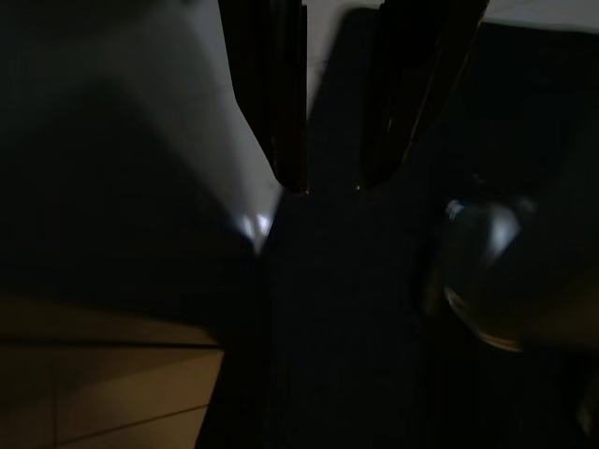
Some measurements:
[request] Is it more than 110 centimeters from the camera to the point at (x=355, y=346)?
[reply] No
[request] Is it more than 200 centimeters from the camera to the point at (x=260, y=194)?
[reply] No
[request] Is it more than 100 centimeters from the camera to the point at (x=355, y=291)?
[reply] No
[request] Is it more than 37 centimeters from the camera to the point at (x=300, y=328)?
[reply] Yes
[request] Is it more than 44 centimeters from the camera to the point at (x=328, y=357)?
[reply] Yes
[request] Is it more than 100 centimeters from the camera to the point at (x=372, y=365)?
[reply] No
